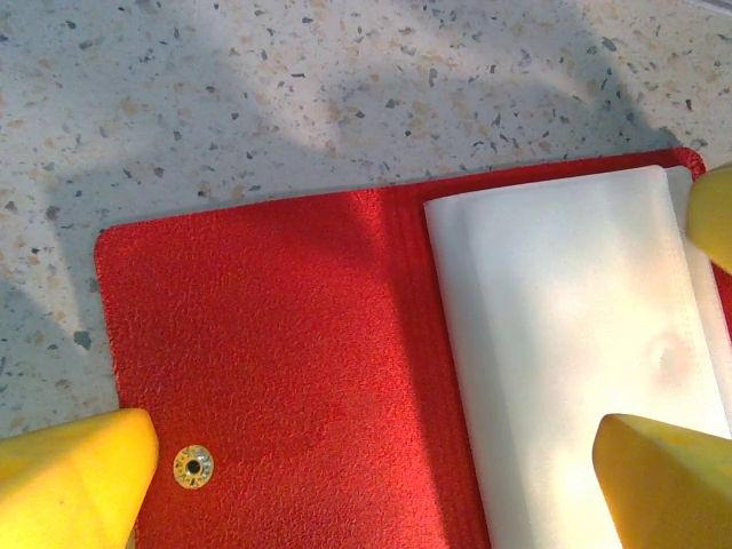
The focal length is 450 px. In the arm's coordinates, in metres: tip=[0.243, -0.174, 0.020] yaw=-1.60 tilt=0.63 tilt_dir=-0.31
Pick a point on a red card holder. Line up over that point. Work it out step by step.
Red card holder: at (275, 344)
Spot straight below the gripper: (364, 427)
Gap right in the picture ≈ -0.021 m
Gap up in the picture ≈ 0.019 m
Picture right, in the arm's axes = (cos(yaw), sin(yaw)) = (cos(-1.60), sin(-1.60)) = (-0.029, -1.000)
Picture up, in the arm's axes = (-sin(yaw), cos(yaw)) = (1.000, -0.029)
Move = gap right · picture right + gap up · picture up = -0.021 · (-0.029, -1.000) + 0.019 · (1.000, -0.029) = (0.020, 0.020) m
Target = tip + move = (0.243, -0.174) + (0.020, 0.020) = (0.263, -0.154) m
Length of the move = √(0.020² + 0.020²) = 0.028 m
Lined up to begin with (within 0.02 m)? 0.028 ≥ 0.02, so no
